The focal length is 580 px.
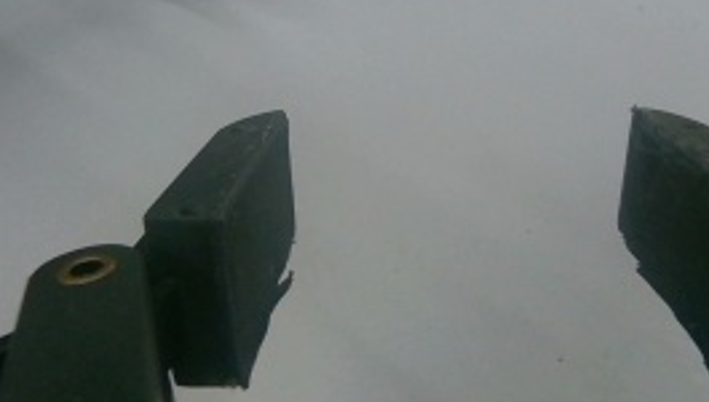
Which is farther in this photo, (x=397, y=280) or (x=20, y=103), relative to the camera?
(x=20, y=103)

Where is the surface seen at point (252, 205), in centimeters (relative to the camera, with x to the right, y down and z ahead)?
(-1.4, 0.0, 8.3)

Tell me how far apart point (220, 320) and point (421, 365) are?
11.8 centimetres

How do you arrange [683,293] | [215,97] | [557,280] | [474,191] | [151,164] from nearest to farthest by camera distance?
[683,293]
[557,280]
[474,191]
[151,164]
[215,97]

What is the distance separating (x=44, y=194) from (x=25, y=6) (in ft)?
0.471

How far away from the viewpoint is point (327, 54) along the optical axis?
0.904 ft

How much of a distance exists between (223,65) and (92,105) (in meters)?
0.060

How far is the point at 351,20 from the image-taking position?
0.290 m

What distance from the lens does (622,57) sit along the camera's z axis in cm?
25.2

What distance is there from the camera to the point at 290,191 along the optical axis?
0.100m

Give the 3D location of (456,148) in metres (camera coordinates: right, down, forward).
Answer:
(0.041, -0.021, 0.232)

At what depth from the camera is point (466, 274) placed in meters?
0.198

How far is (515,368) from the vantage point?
177mm

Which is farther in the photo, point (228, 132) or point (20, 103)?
point (20, 103)

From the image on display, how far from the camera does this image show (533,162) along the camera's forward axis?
222 mm

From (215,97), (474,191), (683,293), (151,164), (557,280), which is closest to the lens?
(683,293)

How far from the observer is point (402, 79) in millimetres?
260

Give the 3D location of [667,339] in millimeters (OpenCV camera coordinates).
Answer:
(98, 43, 175)

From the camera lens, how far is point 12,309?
0.213 meters

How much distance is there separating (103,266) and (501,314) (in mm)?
142

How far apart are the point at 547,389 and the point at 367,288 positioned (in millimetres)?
65

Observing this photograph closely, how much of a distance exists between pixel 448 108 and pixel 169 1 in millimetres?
170

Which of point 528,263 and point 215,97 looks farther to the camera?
point 215,97
